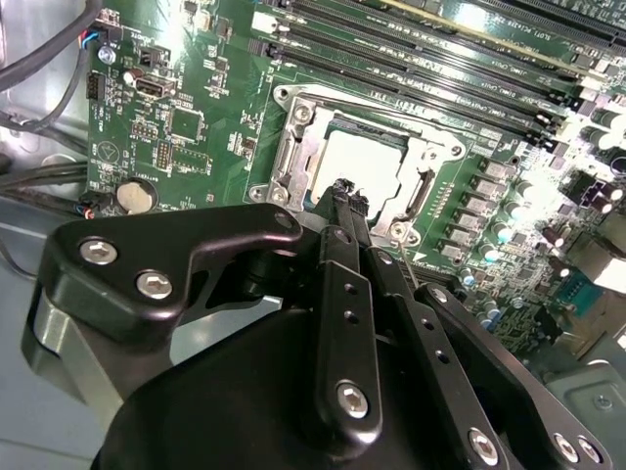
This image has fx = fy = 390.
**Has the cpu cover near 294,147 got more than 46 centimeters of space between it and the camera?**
no

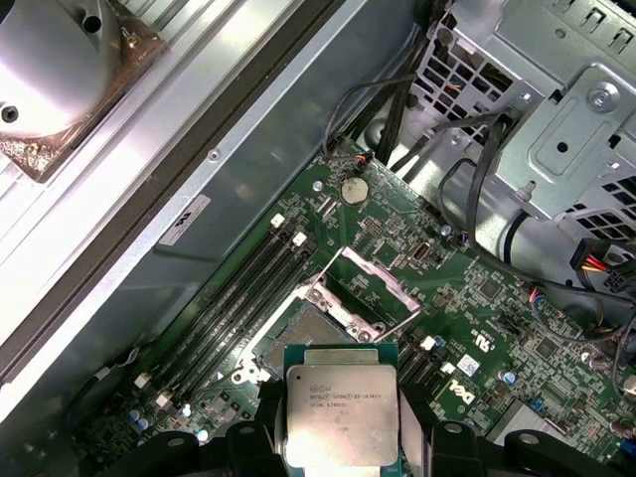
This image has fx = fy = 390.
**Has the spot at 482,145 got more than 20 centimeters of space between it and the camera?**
yes

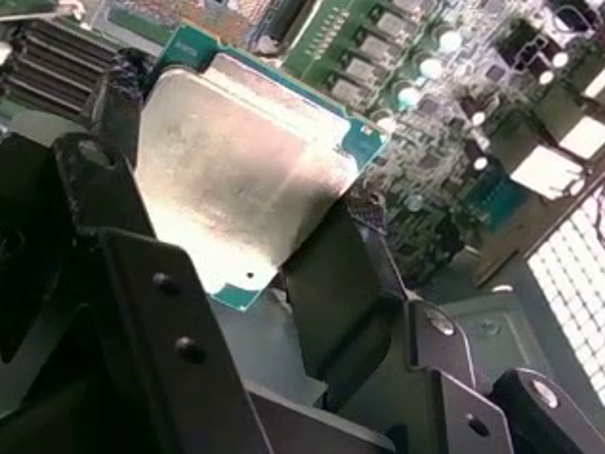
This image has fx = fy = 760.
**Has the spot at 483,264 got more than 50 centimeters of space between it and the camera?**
no

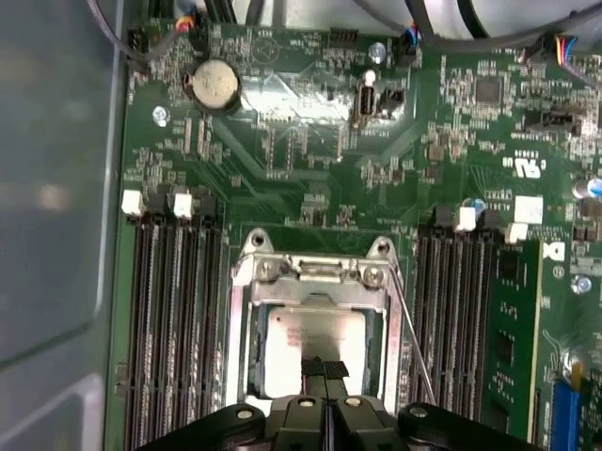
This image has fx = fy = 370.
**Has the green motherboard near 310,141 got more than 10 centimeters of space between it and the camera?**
yes

